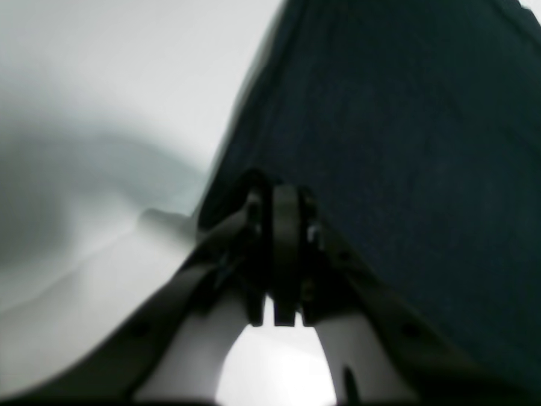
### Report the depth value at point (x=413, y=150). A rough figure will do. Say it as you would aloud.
Twenty-five centimetres

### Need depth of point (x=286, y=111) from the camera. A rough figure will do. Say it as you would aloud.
Twenty-one centimetres

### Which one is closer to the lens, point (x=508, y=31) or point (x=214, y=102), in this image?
Point (x=214, y=102)

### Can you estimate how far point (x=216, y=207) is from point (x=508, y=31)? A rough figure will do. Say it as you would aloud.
Thirty-five centimetres

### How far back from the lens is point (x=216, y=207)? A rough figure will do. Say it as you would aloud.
Eighteen centimetres

